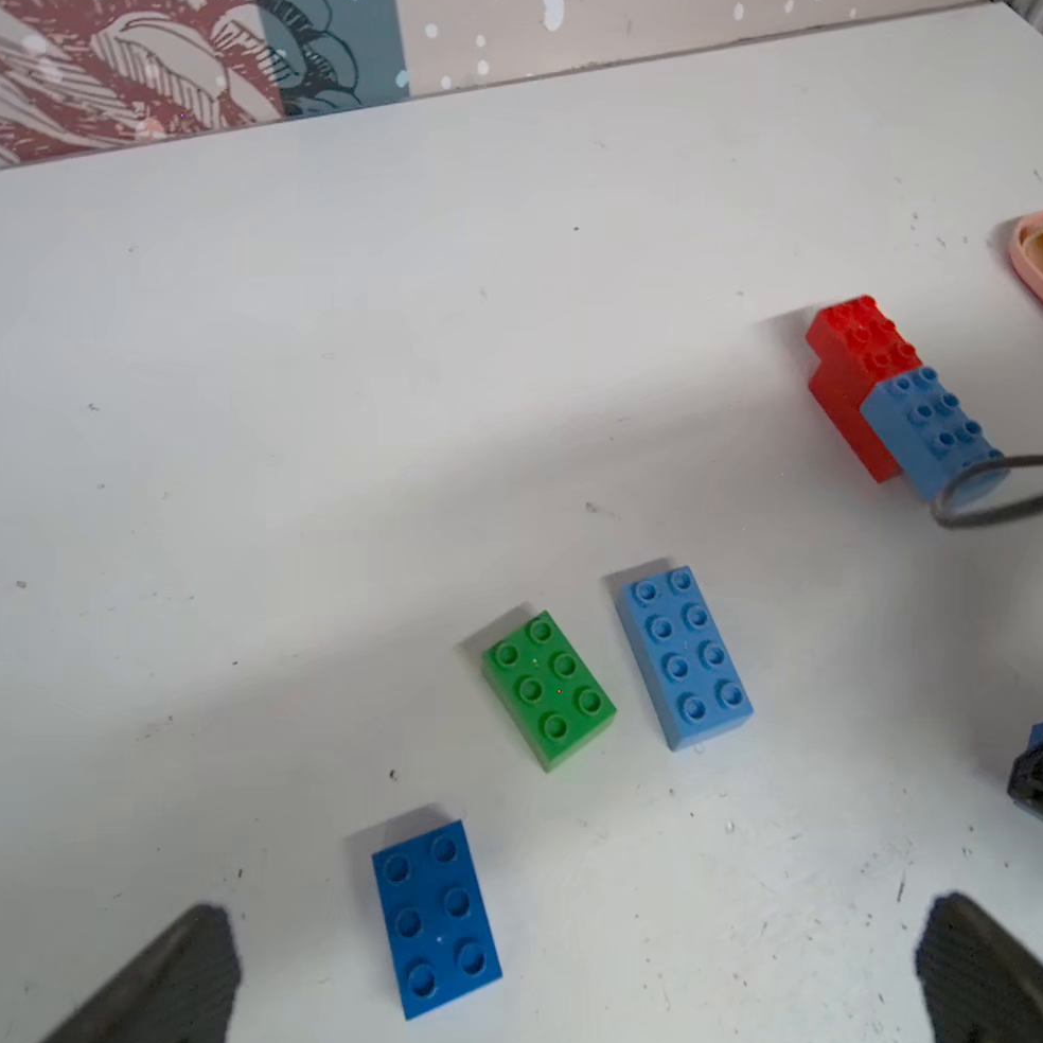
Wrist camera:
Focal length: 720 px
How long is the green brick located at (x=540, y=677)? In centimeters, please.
4.8 cm.
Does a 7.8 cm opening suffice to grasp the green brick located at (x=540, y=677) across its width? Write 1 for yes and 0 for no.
1
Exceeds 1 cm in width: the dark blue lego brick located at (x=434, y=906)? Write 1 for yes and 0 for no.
1
